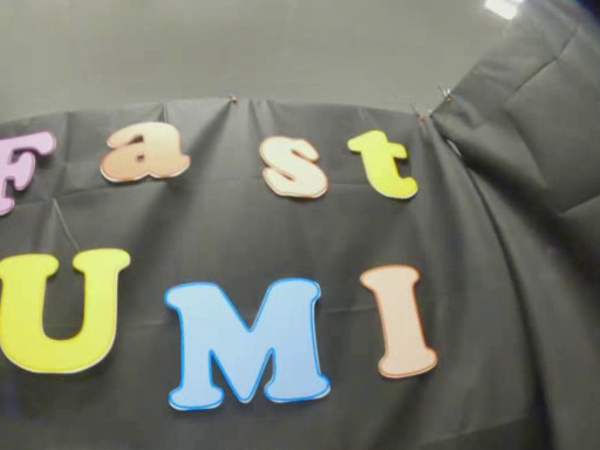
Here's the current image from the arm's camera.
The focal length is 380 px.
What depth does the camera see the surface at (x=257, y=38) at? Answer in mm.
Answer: Approx. 2254 millimeters
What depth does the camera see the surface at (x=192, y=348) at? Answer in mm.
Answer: Approx. 758 millimeters
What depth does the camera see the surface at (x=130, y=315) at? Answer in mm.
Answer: Approx. 757 millimeters
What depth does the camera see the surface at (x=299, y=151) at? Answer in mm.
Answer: Approx. 1197 millimeters
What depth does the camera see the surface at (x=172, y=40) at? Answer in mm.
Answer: Approx. 2179 millimeters
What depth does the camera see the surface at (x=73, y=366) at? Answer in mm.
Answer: Approx. 642 millimeters
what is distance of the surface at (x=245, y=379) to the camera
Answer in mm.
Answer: Approx. 754 millimeters
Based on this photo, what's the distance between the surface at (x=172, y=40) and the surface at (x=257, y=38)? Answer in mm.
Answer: Approx. 550 millimeters
